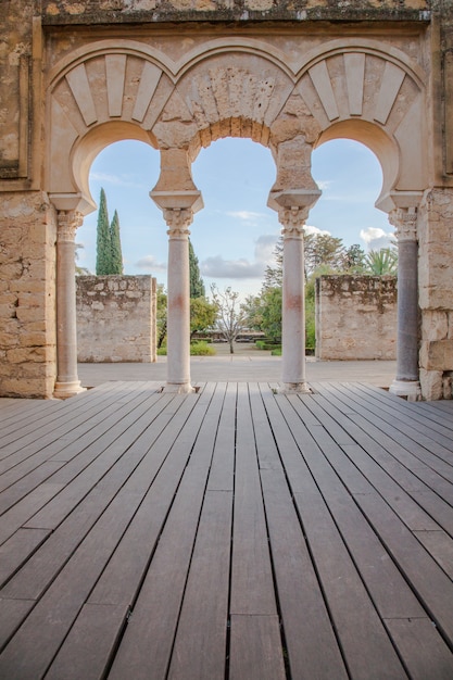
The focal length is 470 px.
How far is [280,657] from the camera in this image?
125 centimetres

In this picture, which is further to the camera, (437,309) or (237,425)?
(437,309)

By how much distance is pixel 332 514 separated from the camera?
2.19m

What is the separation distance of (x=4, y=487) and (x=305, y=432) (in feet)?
7.43

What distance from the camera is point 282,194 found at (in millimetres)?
5719

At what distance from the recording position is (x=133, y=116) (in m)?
5.74

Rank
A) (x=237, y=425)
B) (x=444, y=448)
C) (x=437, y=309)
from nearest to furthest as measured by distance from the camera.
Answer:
(x=444, y=448) → (x=237, y=425) → (x=437, y=309)

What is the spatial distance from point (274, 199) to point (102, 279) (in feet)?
20.7

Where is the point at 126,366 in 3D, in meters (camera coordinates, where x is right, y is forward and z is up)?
(-2.13, 9.98, -0.57)

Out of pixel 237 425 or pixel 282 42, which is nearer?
pixel 237 425

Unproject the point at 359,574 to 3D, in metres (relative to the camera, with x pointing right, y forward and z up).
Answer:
(0.47, 1.65, -0.83)

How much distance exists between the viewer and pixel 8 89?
18.4 ft

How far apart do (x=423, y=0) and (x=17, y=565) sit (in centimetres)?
693

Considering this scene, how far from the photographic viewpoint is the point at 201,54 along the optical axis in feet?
18.8

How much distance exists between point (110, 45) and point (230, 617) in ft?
20.8

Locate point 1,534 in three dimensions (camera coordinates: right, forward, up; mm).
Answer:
(-949, 1977, -822)

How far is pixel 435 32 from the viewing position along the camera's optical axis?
17.8 feet

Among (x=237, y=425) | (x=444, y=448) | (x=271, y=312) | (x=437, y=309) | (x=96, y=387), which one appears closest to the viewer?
(x=444, y=448)

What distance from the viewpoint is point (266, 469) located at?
2.89 meters

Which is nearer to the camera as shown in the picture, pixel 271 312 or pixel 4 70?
pixel 4 70

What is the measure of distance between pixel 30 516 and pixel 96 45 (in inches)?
224

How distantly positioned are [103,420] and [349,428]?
2.20 m

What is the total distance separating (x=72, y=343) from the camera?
5.97m
